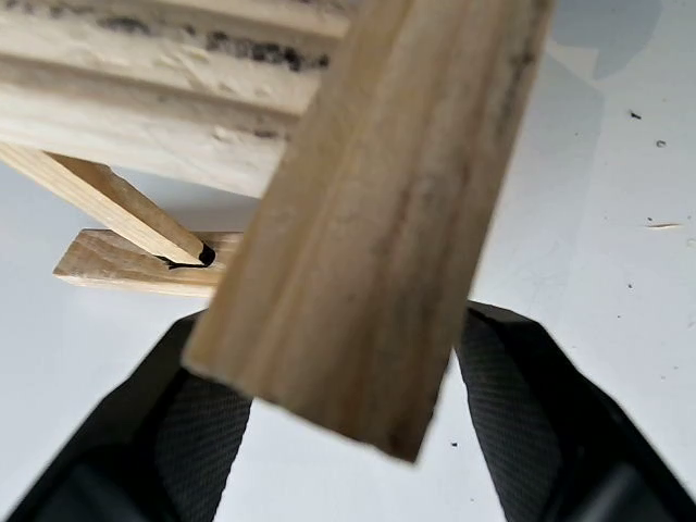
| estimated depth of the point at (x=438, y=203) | 65 millimeters |
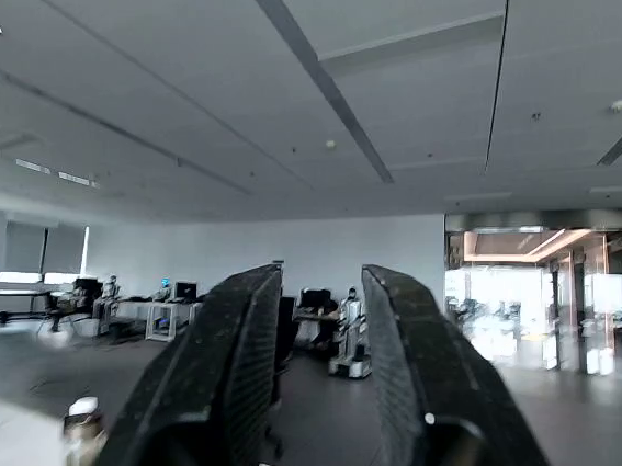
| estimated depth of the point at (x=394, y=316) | 67 millimeters |
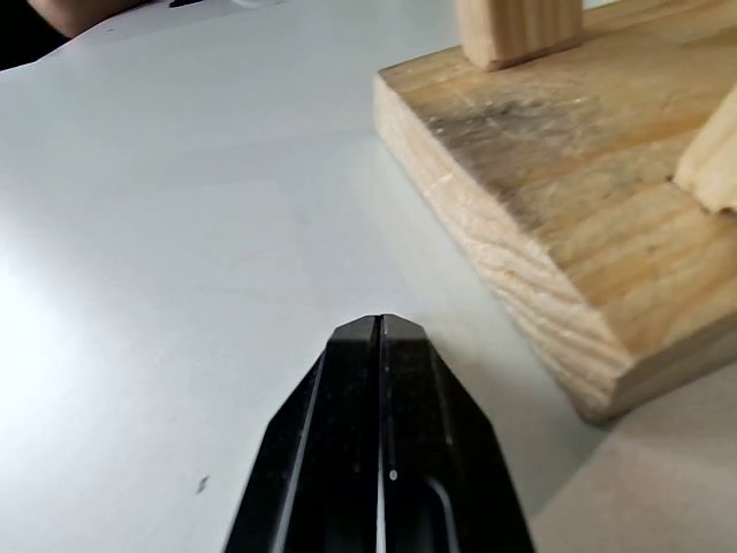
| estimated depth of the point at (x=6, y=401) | 105 millimeters |
